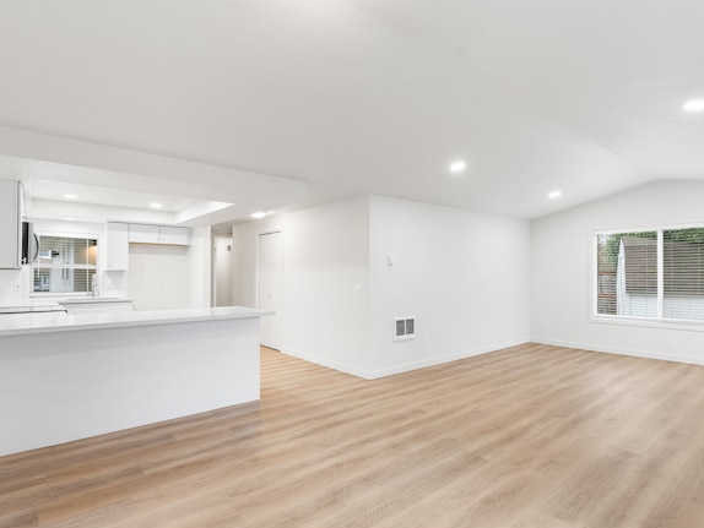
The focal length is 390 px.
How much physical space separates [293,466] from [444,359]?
3.67 metres

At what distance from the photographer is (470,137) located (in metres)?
3.75

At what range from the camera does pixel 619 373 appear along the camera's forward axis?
5271 millimetres

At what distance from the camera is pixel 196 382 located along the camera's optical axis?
12.3ft

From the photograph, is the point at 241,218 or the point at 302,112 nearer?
the point at 302,112

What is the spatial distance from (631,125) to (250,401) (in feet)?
14.9

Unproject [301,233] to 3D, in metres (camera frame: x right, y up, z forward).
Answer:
(-0.80, 0.48, 6.20)

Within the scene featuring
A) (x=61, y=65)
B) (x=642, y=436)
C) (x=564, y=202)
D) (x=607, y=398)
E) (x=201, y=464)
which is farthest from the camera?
(x=564, y=202)

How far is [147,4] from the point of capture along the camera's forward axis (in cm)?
193

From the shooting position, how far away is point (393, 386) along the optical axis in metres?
4.63

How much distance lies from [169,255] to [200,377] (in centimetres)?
454

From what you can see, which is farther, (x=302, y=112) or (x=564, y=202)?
(x=564, y=202)

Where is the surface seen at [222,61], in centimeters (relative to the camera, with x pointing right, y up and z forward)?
(-77, 121, 237)

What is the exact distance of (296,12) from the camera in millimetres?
2048

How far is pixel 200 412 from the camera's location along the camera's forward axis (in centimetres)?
375

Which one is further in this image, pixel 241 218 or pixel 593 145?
pixel 241 218

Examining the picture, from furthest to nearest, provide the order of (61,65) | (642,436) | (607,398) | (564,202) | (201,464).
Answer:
(564,202) → (607,398) → (642,436) → (201,464) → (61,65)

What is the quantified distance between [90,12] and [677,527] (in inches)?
157

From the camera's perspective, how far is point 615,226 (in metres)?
6.53

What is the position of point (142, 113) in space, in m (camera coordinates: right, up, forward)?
(-1.47, 1.06, 2.79)

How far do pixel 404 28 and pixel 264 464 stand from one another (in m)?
2.90

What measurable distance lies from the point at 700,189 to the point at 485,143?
418 centimetres

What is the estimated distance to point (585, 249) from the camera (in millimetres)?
6853
